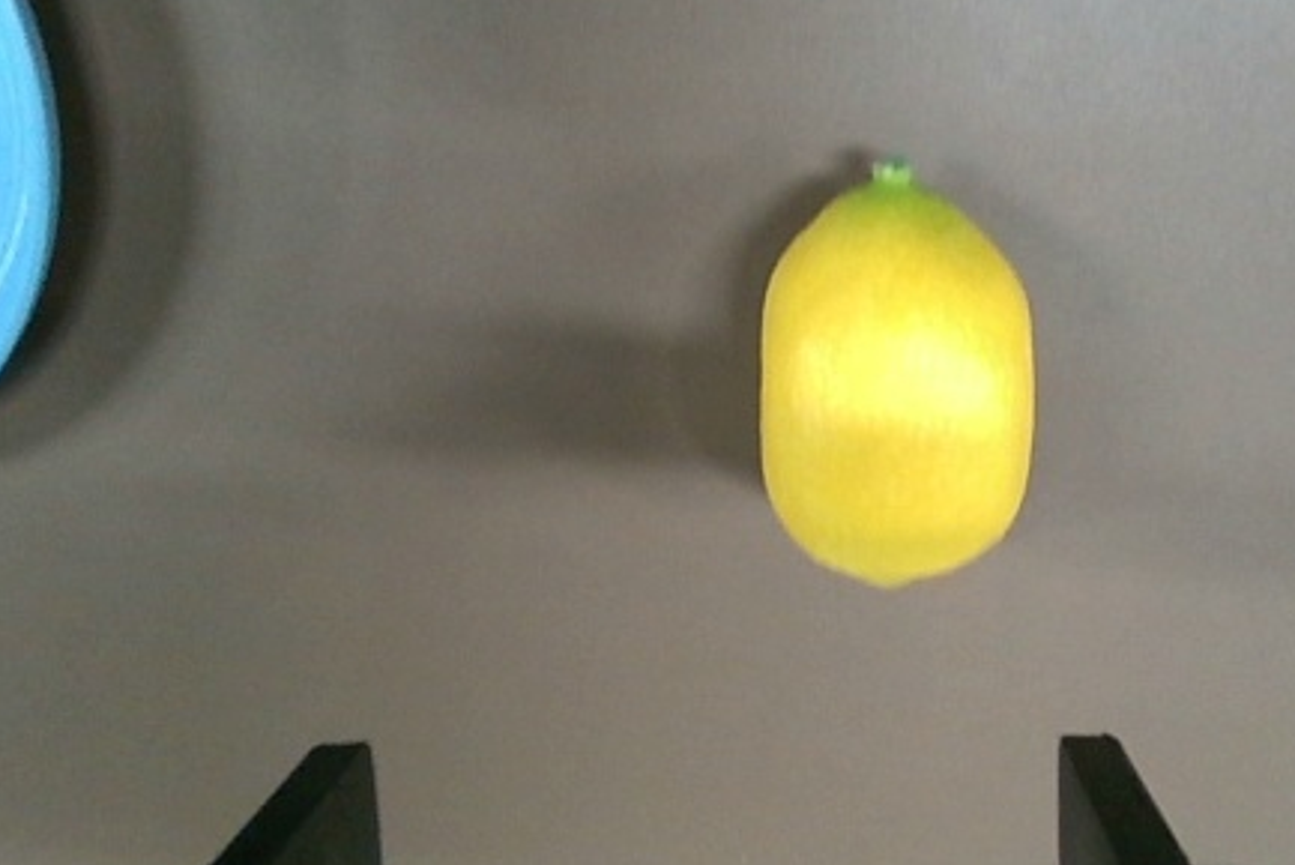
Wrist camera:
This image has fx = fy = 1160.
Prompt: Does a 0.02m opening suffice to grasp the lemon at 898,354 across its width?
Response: no

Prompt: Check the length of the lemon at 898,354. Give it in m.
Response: 0.088

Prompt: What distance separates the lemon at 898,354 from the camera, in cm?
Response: 21.7

